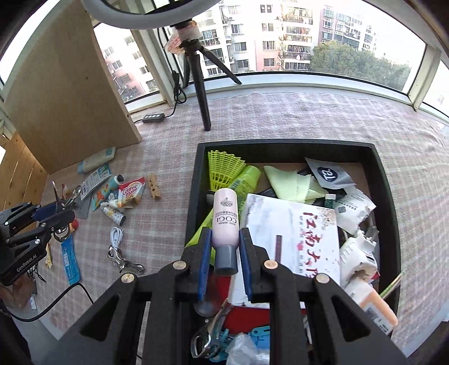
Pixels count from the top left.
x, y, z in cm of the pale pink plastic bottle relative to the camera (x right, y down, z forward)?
[0.0, 2.2, 11.6]

